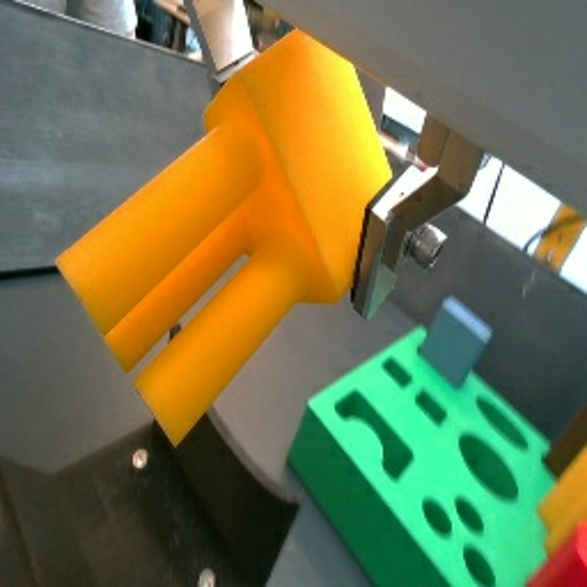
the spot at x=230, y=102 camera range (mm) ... 114
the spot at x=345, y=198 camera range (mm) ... 125
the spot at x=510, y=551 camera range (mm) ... 251
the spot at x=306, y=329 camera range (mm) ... 445
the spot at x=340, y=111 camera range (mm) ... 125
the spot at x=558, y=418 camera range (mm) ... 463
